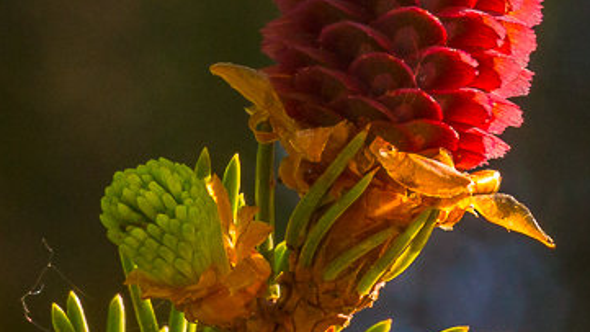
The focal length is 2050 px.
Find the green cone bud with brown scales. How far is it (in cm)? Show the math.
Position in the image: (164, 223)
Endpoints: (120, 172), (206, 270)
Size in pixels = √((206 - 120)² + (270 - 172)²) = 130 px
Physical size ≈ 1.2 cm
Depth = focal length × physical size / size in pixels = 2050 × 1.2 / 130 = 18.9 cm
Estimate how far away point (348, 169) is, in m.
0.185
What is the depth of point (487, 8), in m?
0.187
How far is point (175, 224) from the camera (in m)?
0.180
